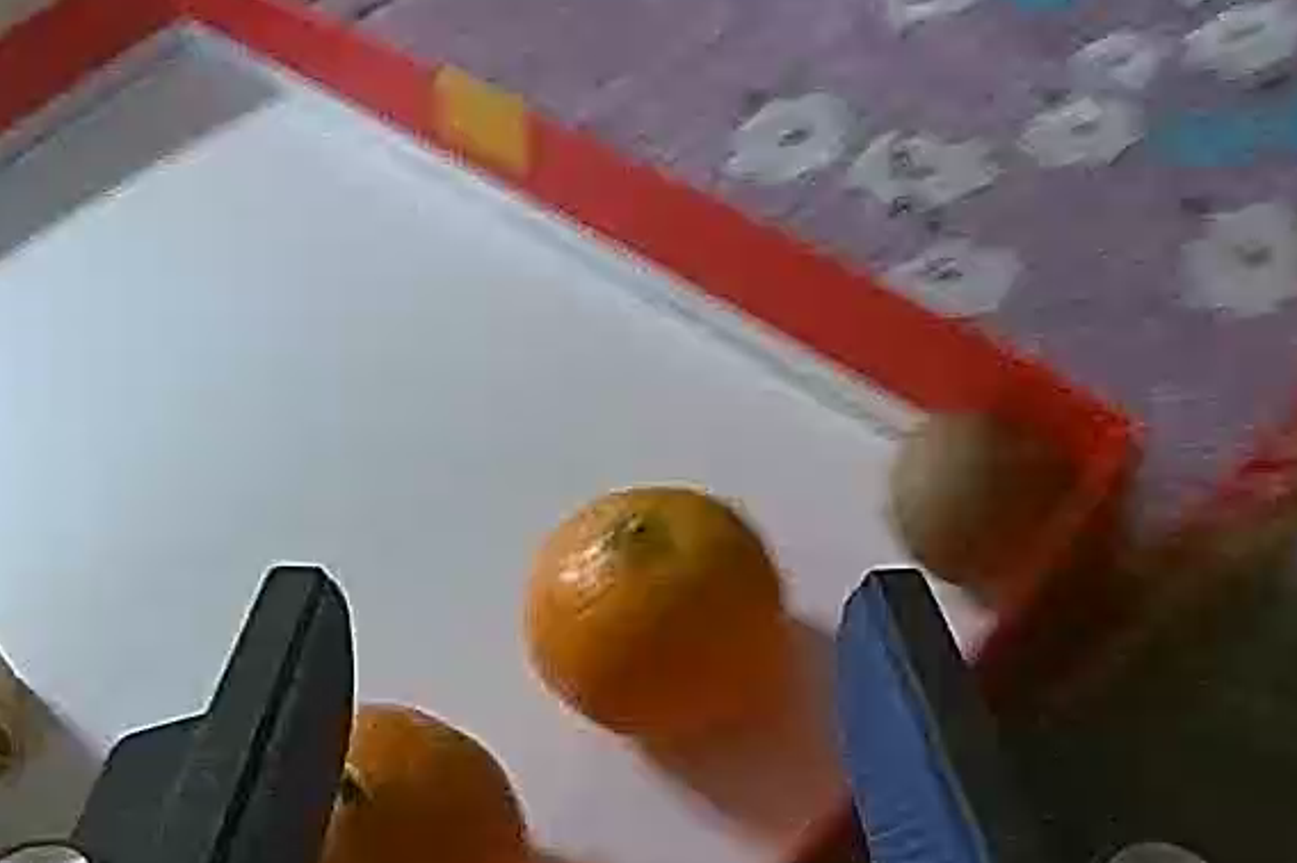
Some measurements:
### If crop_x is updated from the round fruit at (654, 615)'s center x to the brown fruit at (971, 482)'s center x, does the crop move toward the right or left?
right

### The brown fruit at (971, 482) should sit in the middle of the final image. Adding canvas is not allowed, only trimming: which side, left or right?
left

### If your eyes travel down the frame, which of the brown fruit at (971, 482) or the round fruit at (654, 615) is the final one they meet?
the round fruit

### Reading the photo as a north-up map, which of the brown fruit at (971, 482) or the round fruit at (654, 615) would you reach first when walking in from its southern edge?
the round fruit

